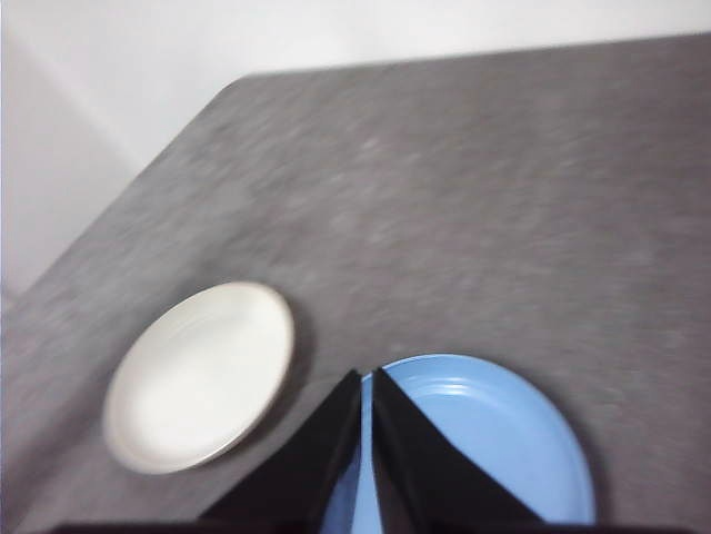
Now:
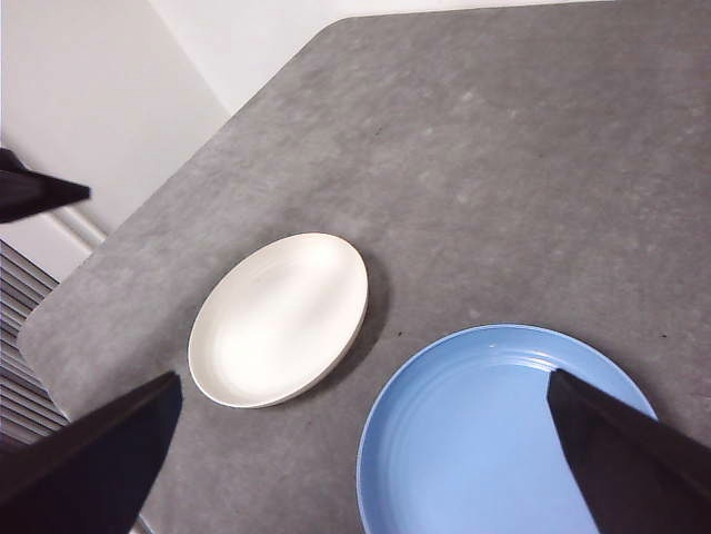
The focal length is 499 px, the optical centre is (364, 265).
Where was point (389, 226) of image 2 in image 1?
[308, 270]
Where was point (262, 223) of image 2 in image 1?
[178, 278]
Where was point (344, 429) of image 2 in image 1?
hidden
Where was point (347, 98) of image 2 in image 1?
[256, 150]
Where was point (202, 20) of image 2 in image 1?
[101, 79]
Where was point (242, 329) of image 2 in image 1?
[164, 391]
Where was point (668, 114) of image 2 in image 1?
[545, 150]
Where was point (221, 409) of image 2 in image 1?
[144, 479]
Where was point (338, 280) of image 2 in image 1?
[261, 329]
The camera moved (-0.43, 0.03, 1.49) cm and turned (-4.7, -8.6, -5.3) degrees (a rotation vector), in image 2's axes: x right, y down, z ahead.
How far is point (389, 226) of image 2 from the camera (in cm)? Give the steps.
Same point in image 1: (308, 270)
Lens distortion: small
Without the rotation = (308, 270) rotated by (4.7, 8.6, 5.3) degrees = (385, 227)
Parallax in x = 385 − 389 = -4 px, too small to triangulate
Depth ≈ 54.2 cm
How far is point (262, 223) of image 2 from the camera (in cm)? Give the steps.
Same point in image 1: (178, 278)
Lens distortion: small
Without the rotation = (178, 278) rotated by (4.7, 8.6, 5.3) degrees = (260, 224)
Parallax in x = 260 − 262 = -2 px, too small to triangulate
Depth ≈ 64.1 cm
